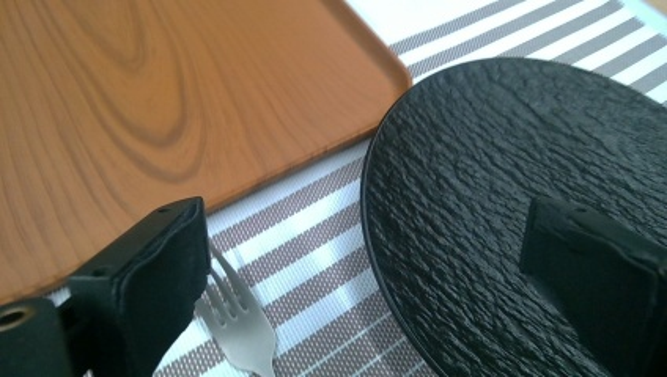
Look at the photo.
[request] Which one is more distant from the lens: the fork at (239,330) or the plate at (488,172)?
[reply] the plate
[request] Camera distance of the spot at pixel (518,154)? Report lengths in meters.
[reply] about 0.198 m
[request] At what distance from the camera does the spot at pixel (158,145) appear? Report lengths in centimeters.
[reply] about 19.7 cm
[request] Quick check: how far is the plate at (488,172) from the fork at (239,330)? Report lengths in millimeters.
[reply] about 154 mm
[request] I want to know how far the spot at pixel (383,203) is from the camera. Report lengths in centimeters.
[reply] about 16.8 cm
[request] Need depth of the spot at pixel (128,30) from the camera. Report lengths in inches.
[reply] about 9.3 in
